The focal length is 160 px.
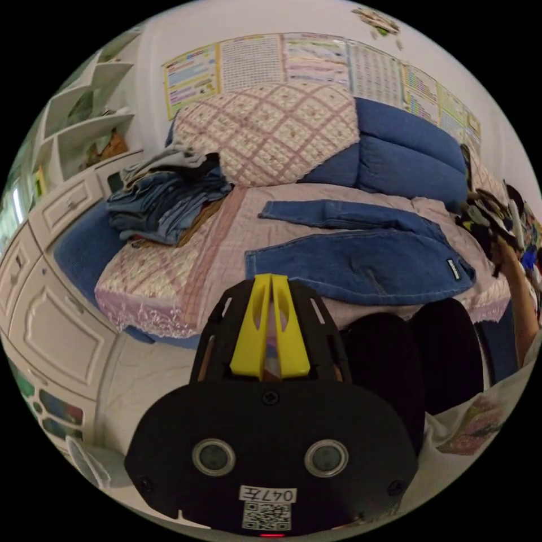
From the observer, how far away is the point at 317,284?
65.1cm

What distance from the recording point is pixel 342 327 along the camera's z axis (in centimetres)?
61.1

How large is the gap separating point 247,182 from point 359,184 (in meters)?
1.26

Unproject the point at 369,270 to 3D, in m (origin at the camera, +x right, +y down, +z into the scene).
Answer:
(0.437, -0.033, 0.657)

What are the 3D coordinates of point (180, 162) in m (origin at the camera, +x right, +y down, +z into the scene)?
(-0.646, -0.797, 0.816)

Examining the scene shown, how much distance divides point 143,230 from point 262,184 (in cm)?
120.4

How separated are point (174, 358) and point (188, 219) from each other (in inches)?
61.18

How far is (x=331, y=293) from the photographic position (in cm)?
61.8

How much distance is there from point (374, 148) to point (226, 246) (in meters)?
1.85

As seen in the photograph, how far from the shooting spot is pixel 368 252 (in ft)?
2.39

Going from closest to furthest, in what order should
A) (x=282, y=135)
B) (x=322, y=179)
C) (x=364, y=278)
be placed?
1. (x=364, y=278)
2. (x=282, y=135)
3. (x=322, y=179)

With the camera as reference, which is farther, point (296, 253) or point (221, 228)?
point (221, 228)

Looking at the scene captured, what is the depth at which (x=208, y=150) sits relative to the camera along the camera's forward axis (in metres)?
1.29

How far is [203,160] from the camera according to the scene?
1093 mm

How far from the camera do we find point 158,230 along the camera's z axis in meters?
0.88

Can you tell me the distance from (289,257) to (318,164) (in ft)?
3.96

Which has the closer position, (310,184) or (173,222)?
(173,222)

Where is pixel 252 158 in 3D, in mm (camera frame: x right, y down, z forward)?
(-221, -1183, 1315)

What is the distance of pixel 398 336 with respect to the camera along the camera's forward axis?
45.6cm

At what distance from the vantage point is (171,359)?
59.13 inches

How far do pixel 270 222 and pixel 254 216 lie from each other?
0.485 ft

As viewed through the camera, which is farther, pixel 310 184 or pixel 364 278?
pixel 310 184

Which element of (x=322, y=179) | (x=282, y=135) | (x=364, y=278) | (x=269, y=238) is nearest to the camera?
(x=364, y=278)
